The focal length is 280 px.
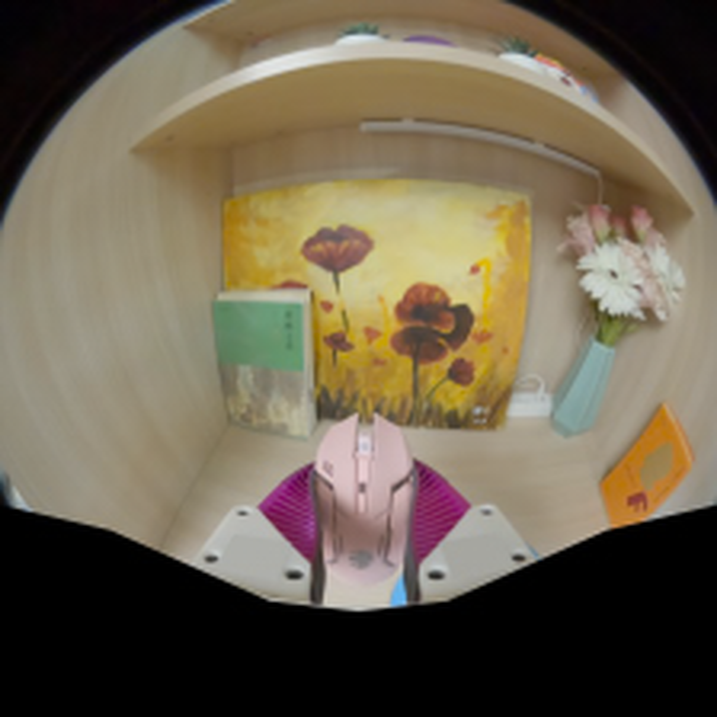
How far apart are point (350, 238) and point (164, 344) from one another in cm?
30.4

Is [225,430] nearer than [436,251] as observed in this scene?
No

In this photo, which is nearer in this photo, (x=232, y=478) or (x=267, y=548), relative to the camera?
(x=267, y=548)

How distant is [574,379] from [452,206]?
34.6 cm

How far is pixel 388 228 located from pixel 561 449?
1.595 ft

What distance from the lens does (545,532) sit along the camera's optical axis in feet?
0.89

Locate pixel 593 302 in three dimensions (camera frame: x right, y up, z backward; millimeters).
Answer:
(402, 94, -342)

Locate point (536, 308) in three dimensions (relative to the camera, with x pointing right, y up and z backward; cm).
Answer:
(32.2, 8.8, -43.0)

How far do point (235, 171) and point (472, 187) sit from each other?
0.40m

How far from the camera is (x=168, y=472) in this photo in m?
0.31

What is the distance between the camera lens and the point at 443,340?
408 millimetres

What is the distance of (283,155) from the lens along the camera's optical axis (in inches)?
14.27

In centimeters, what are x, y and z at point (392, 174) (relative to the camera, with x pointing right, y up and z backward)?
(5.1, 28.2, -36.3)

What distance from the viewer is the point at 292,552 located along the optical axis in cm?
7.2

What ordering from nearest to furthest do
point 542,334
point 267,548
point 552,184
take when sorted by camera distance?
1. point 267,548
2. point 552,184
3. point 542,334

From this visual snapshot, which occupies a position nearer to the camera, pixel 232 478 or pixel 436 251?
pixel 436 251

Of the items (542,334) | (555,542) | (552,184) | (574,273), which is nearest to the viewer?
(555,542)

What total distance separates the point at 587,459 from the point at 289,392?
562 mm

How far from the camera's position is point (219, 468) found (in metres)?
0.40

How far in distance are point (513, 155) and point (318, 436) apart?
0.59 meters

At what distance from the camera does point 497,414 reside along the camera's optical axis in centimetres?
43.6

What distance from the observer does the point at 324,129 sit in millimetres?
333

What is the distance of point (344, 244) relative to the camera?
38.4 cm
